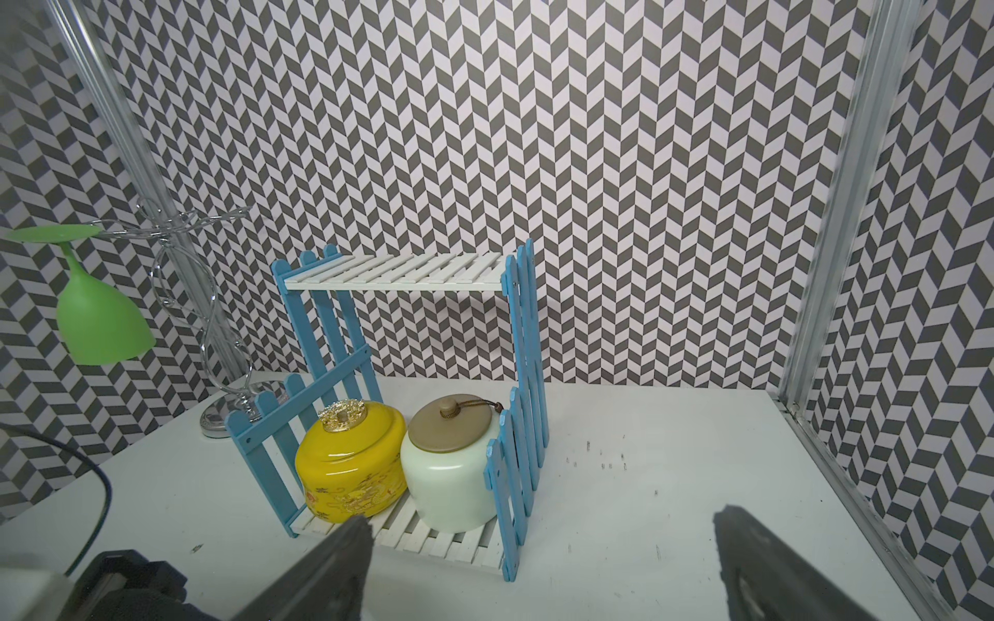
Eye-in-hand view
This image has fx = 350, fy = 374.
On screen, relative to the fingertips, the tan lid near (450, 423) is higher.
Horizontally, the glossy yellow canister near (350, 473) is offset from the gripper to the left.
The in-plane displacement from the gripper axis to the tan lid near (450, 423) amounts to 3 inches to the left and 7 inches down.
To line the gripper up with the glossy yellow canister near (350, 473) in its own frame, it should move 8 inches to the left and 9 inches down.
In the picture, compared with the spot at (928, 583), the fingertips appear higher.
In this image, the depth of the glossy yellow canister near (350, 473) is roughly 15 inches.
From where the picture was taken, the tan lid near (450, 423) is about 16 inches away.
